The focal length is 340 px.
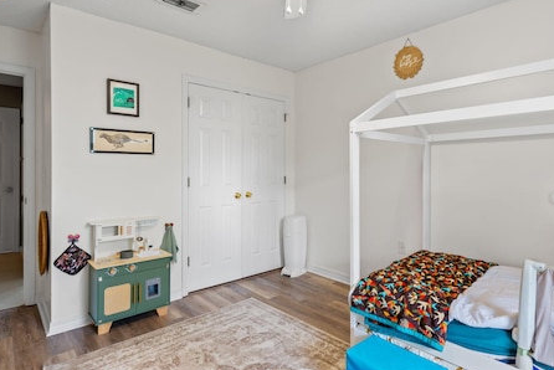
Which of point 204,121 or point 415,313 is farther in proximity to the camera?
point 204,121

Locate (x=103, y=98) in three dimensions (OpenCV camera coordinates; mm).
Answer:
(-1380, -703, 2858)

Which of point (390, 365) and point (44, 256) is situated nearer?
point (390, 365)

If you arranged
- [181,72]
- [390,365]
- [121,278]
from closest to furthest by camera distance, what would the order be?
1. [390,365]
2. [121,278]
3. [181,72]

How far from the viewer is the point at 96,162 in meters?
2.84

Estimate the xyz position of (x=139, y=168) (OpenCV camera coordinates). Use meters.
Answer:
(-1.17, -0.15, 3.06)

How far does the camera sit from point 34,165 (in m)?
3.26

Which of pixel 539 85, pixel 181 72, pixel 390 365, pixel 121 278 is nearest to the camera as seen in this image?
pixel 390 365

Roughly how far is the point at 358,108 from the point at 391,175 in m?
0.80

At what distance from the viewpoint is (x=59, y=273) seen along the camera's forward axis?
8.91 feet

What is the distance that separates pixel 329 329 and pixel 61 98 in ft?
8.68

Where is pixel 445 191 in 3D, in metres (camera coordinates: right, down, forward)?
(1.43, 0.06, 2.72)

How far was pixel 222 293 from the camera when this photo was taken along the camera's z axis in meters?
3.37

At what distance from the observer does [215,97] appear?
11.5ft

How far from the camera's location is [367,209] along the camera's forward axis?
3.36 meters

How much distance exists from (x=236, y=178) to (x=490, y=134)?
2.43 metres

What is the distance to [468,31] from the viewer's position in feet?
8.23

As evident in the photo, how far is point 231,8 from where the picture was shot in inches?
102

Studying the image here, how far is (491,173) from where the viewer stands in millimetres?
2441

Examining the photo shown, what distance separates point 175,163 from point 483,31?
2847 mm

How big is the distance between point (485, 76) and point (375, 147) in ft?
4.56

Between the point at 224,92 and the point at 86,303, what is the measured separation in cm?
223

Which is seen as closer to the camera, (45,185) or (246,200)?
(45,185)
